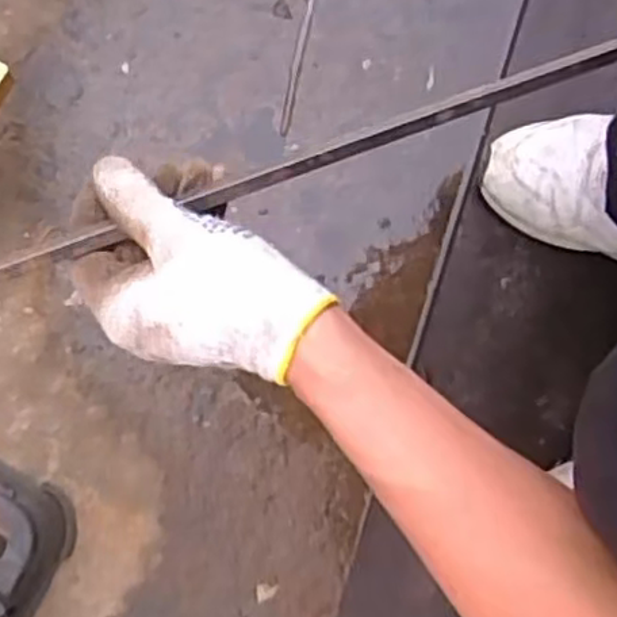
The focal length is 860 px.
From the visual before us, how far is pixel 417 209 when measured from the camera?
2.348 feet

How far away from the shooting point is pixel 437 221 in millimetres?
718

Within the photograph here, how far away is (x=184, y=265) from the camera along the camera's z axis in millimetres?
414

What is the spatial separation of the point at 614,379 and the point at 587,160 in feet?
1.315

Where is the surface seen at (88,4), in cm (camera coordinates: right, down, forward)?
(-19.5, -26.9, 72.8)

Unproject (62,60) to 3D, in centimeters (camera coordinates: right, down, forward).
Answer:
(-21.4, -21.7, 71.6)

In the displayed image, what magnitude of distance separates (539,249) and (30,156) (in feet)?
1.386

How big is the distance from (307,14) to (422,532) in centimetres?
48.5

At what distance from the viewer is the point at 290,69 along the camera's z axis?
735mm

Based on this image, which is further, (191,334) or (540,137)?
(540,137)

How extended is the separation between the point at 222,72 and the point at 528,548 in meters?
0.485

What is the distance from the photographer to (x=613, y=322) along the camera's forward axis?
70.8 cm

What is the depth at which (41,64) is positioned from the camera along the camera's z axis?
712 millimetres

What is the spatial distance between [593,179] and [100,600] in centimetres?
48.3

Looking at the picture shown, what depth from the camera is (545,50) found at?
2.479 feet

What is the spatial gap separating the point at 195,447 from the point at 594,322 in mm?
324

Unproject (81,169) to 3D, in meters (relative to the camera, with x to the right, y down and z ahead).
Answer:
(-0.193, -0.118, 0.706)

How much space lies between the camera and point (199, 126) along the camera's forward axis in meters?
0.726

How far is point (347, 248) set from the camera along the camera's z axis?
71.2 cm
